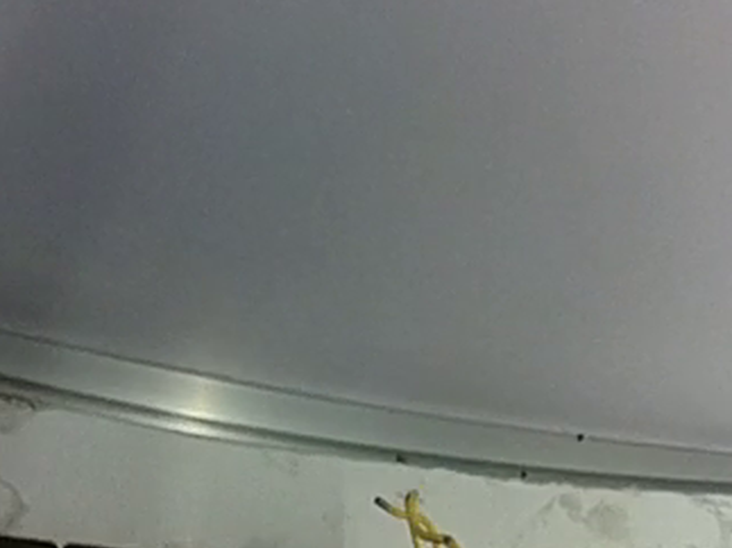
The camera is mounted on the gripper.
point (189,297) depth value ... 30.2cm
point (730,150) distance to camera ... 23.8cm
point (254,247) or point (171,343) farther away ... point (171,343)
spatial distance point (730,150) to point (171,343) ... 23.8cm
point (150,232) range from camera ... 27.0cm
